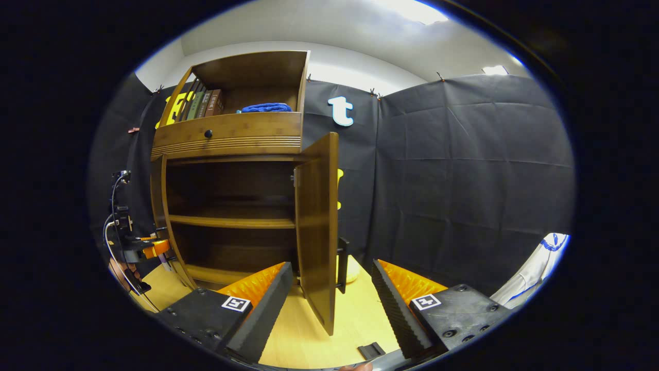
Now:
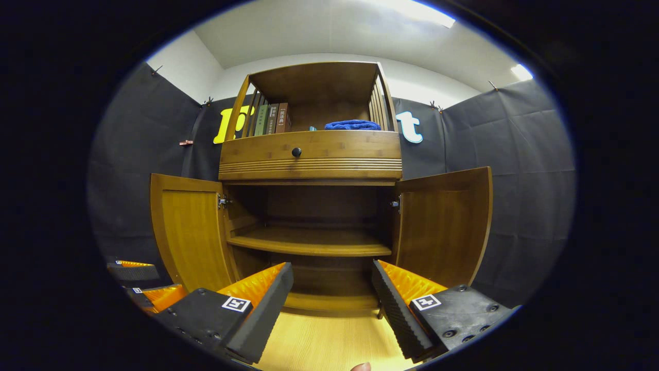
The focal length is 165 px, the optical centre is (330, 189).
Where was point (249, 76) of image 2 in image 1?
[192, 67]
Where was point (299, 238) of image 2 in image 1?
[219, 214]
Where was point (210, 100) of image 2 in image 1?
[160, 87]
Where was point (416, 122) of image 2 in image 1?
[349, 107]
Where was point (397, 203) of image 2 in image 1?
[293, 176]
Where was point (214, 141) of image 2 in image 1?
[155, 127]
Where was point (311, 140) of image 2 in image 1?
[222, 123]
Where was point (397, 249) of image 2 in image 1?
[296, 222]
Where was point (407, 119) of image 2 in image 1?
[340, 104]
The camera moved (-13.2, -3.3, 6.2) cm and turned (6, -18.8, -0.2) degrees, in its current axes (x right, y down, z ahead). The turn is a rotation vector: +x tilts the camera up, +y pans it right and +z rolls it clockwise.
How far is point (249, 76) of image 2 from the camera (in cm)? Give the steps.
Match in image 1: (192, 67)
Lens distortion: too large to triangulate
Estimated depth ≈ 53.2 cm
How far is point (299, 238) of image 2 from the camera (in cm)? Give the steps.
Match in image 1: (219, 214)
Lens distortion: too large to triangulate
Estimated depth ≈ 59.4 cm
